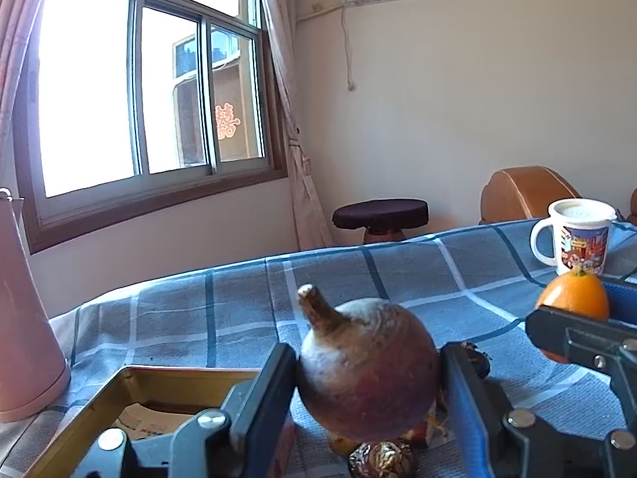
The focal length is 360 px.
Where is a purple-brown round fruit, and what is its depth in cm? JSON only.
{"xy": [369, 375], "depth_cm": 9.8}
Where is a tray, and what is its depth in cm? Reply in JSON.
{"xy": [162, 388], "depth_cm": 24.8}
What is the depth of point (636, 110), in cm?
191.1
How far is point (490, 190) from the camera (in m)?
1.802
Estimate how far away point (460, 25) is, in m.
2.069
